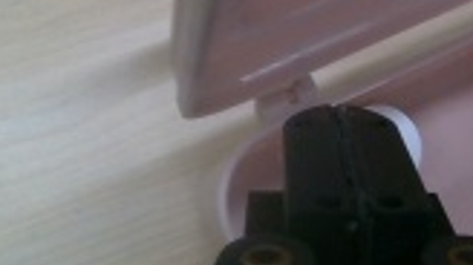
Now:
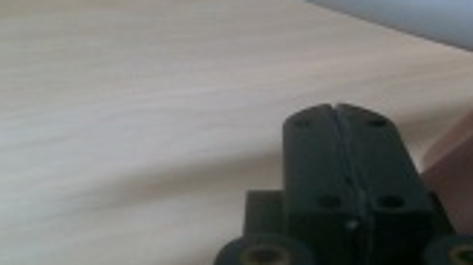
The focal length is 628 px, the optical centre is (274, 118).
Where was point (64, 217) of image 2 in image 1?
[74, 48]
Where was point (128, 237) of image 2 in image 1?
[126, 59]
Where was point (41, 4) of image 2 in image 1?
out of view
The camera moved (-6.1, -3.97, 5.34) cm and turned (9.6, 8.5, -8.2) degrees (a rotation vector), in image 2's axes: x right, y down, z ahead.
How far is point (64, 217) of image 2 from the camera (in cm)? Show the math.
Match in image 1: (74, 48)
Lens distortion: small
Corrected for the turn = (74, 48) rotated by (-9.6, -8.5, 8.2) degrees = (-27, 116)
Parallax in y = 116 - 217 = -101 px
Pixels from centre = 116 - 118 = -2 px
Depth = (focal length × move down - pixels from centre × move ahead) / parallax = (628 × (-3.97) - (-2) × 5.34) / (-101) = (-2493.16 - (-10.68)) / (-101) = -2482.48 / (-101) = 24.6 cm
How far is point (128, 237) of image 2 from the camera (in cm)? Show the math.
Match in image 1: (126, 59)
Lens distortion: small
Corrected for the turn = (126, 59) rotated by (-9.6, -8.5, 8.2) degrees = (27, 136)
Parallax in x = 27 - 128 = -101 px
Pixels from centre = 27 - 274 = -247 px
Depth = (focal length × move right - pixels from centre × move ahead) / parallax = (628 × (-6.1) - (-247) × 5.34) / (-101) = (-3830.8 - (-1318.98)) / (-101) = -2511.82 / (-101) = 24.9 cm
